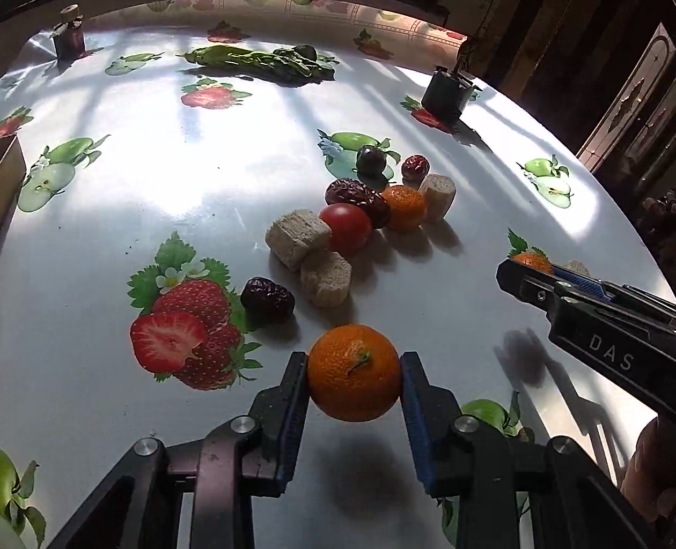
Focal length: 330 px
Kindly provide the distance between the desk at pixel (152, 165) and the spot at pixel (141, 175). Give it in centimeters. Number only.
1.3

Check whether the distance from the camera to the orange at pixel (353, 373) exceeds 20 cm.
No.

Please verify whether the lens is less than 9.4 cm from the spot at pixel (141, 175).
No.

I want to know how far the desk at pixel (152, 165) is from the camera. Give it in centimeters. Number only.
21.0

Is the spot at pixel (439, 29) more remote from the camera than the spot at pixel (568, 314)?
Yes.

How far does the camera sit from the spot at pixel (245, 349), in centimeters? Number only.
15.3

